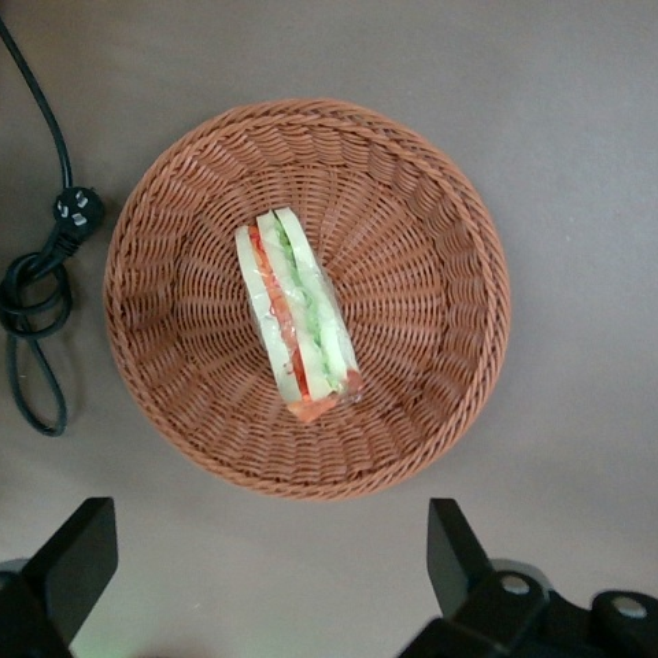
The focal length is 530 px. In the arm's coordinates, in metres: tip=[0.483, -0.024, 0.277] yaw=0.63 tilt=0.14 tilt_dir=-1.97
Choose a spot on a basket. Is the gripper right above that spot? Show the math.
Basket: at (405, 243)
Going straight down, the gripper lands at: (326, 360)
Gap right in the image ~ 0.049 m
Gap up in the image ~ 0.062 m
Image right, in the arm's axes = (cos(yaw), sin(yaw)) = (cos(0.63), sin(0.63)) = (0.808, 0.589)
Image up, in the arm's axes = (-sin(yaw), cos(yaw)) = (-0.589, 0.808)
Move = gap right * image right + gap up * image up = 0.049 * (0.808, 0.589) + 0.062 * (-0.589, 0.808) = (0.003, 0.079) m
Target = tip + move = (0.483, -0.024) + (0.003, 0.079) = (0.486, 0.055) m
Length of the move = sqrt(0.003**2 + 0.079**2) = 0.079 m
Lined up (within 0.02 m)? 0.079 >= 0.02, so no
